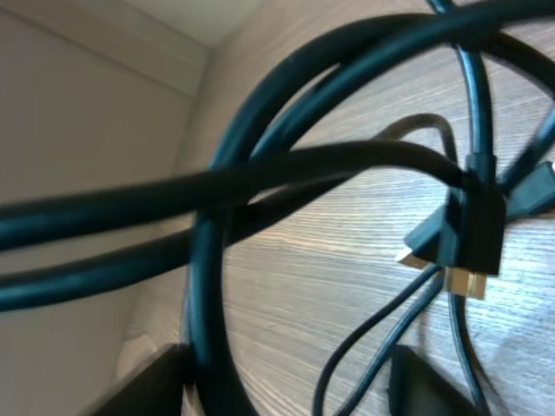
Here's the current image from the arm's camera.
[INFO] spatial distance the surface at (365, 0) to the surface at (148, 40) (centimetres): 51
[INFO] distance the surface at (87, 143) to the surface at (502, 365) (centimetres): 73
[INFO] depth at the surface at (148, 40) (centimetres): 80
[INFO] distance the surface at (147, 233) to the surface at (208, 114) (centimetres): 25
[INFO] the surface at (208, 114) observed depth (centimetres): 75
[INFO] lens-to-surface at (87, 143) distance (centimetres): 76
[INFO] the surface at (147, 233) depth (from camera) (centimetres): 80
